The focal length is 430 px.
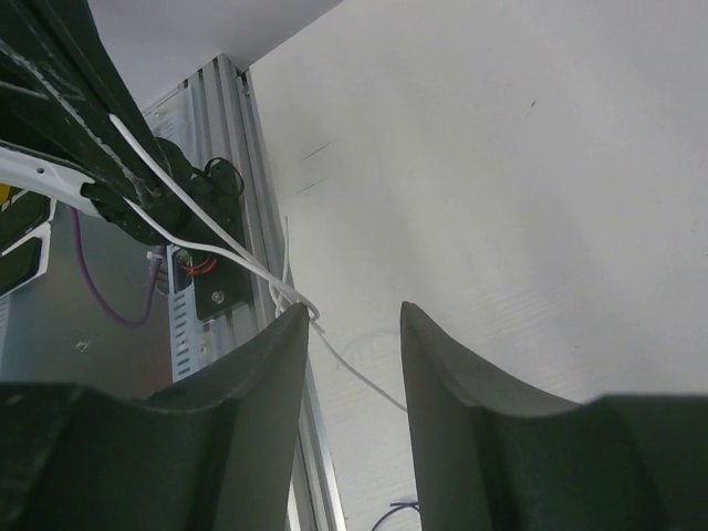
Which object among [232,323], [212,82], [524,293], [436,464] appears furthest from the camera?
[212,82]

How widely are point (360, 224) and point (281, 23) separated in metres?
0.379

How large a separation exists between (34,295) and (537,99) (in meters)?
0.727

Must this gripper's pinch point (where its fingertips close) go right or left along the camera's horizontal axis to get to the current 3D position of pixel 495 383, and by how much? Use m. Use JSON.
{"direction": "right", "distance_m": 0.029}

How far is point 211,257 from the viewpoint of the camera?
18.71 inches

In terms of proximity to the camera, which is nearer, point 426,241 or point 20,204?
point 426,241

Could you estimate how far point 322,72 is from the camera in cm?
53.0

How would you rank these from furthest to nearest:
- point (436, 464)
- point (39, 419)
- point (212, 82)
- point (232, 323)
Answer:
point (212, 82), point (232, 323), point (436, 464), point (39, 419)

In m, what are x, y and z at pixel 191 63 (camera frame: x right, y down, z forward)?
(-0.243, -0.309, 0.636)

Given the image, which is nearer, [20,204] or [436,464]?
[436,464]

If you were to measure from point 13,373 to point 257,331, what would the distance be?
1.407 feet

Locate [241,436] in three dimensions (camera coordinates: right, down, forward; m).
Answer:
(-0.019, 0.028, 0.073)

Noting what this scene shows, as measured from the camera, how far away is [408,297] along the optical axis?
371 mm

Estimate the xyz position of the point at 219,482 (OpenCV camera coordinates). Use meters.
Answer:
(-0.020, 0.031, 0.063)

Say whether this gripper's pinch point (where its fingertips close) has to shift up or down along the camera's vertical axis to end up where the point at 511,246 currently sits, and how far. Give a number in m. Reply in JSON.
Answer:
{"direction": "up", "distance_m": 0.038}

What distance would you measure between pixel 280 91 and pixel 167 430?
57.3 centimetres

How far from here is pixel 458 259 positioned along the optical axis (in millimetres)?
362

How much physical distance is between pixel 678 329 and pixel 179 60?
67.9 cm

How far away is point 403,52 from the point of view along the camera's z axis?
47.8 cm

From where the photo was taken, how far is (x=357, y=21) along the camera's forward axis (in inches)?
21.05

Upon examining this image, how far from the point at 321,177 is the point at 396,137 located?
0.297 feet

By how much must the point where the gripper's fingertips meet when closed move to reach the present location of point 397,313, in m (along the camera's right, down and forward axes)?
(0.038, 0.019, 0.221)

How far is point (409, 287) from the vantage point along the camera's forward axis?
37.3cm

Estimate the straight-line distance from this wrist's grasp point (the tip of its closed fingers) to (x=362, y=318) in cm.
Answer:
23.6

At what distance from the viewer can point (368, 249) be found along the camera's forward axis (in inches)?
16.00

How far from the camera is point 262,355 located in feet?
0.330
